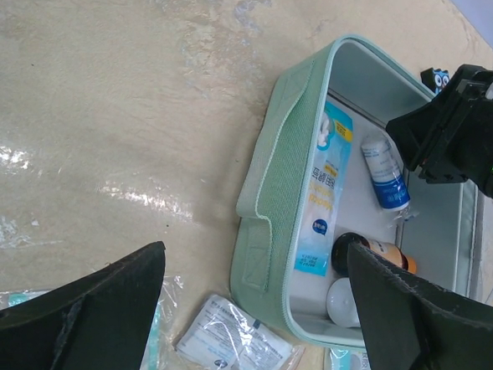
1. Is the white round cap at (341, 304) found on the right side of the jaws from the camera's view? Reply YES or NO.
YES
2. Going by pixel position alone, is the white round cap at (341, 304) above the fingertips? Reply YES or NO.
NO
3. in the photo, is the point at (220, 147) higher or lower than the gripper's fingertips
higher
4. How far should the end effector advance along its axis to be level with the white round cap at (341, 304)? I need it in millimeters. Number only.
51
